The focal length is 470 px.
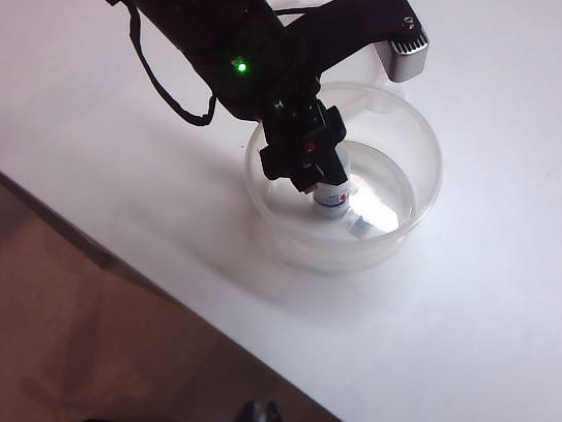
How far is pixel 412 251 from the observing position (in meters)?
0.414

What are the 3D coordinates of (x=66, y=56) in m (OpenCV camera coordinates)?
(-0.244, -0.176, 0.555)

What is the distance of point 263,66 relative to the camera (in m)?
0.273

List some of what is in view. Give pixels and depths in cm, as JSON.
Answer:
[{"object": "box", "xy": [422, 151], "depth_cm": 41.9}, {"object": "bottle", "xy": [334, 196], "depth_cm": 40.7}]

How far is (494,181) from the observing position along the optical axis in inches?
17.21

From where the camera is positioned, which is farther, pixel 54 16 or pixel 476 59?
pixel 54 16

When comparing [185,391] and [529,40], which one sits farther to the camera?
[185,391]

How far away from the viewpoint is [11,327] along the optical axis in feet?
3.947

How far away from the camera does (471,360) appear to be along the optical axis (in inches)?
14.47

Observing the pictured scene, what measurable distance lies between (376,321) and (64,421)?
0.989 metres

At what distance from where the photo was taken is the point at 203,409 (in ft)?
3.522

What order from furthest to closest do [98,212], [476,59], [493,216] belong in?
[476,59] → [98,212] → [493,216]

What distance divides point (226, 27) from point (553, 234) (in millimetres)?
333

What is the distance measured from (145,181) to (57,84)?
0.566ft

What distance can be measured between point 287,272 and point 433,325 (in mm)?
130

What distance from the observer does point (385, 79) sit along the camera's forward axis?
1.647ft

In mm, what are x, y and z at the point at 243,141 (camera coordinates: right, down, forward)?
(-38, -71, 482)

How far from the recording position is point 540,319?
0.377m
